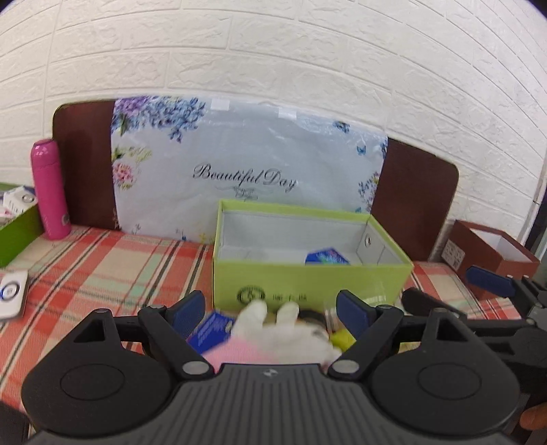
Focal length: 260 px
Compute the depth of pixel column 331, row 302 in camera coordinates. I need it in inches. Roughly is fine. 13 in
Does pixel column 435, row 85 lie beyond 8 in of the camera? yes
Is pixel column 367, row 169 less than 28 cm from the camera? no
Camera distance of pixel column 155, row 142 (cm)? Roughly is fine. 37 cm
